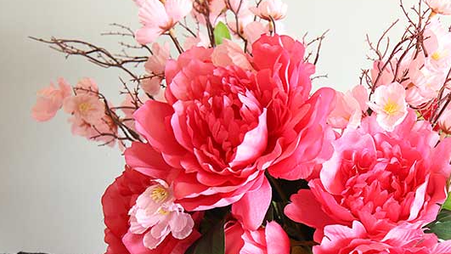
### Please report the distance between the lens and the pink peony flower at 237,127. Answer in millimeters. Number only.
903

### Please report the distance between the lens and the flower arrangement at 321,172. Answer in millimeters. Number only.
928

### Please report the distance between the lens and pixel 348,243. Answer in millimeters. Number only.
922

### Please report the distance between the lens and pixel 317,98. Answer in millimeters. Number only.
910

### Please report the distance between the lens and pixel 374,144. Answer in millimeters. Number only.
944

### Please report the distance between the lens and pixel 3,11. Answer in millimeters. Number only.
1373

